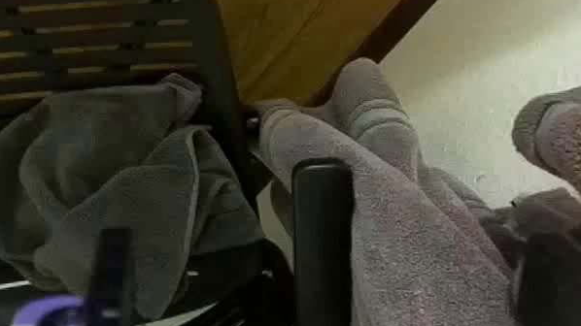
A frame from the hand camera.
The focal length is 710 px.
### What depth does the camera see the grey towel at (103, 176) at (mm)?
811

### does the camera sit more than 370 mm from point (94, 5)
Yes

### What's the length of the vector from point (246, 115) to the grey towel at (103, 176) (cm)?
22.2

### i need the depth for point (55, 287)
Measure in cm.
86.6

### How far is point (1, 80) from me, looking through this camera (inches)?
32.8

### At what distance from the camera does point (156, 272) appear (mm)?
759

